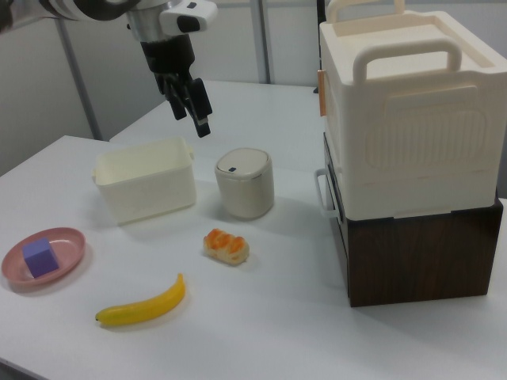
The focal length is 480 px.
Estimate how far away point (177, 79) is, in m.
0.754
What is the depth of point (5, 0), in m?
0.624
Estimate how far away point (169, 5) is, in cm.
68.2
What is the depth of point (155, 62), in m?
0.732
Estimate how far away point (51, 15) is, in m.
0.669
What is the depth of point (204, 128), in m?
0.786
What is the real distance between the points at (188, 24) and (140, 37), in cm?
7.7
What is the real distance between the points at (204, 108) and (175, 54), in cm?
9.3
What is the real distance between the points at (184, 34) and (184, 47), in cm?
2.3
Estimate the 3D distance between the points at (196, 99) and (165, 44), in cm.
9.1
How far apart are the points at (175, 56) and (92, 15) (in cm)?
14.7
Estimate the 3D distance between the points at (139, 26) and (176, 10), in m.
0.059
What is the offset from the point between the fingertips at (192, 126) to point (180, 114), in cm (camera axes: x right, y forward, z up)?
-2.6, 2.7, 2.5
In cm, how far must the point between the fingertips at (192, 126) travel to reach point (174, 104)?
5.3
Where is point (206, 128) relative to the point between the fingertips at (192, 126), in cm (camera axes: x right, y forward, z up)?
2.8, -4.7, -1.0
